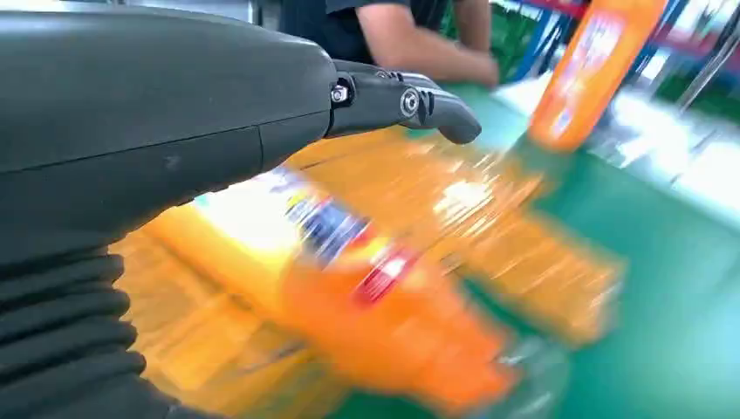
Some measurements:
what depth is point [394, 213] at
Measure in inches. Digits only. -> 14.6
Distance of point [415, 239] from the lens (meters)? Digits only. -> 0.345
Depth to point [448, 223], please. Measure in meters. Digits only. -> 0.376
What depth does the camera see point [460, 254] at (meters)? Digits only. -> 0.343
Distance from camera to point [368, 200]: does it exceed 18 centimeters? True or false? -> true
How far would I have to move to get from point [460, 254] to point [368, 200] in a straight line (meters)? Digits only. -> 0.103
